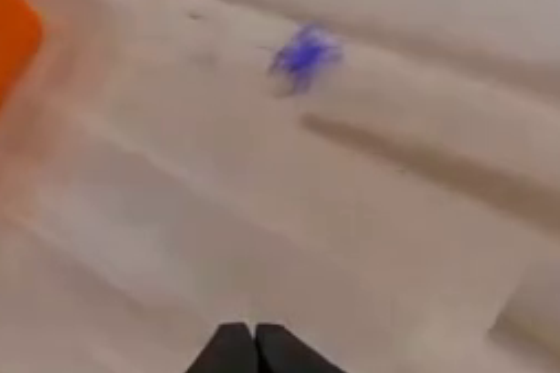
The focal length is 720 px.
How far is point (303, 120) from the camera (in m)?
0.31
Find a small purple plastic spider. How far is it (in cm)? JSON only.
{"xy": [307, 54], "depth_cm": 31.9}
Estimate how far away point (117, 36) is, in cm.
39.2
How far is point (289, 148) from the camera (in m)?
0.31
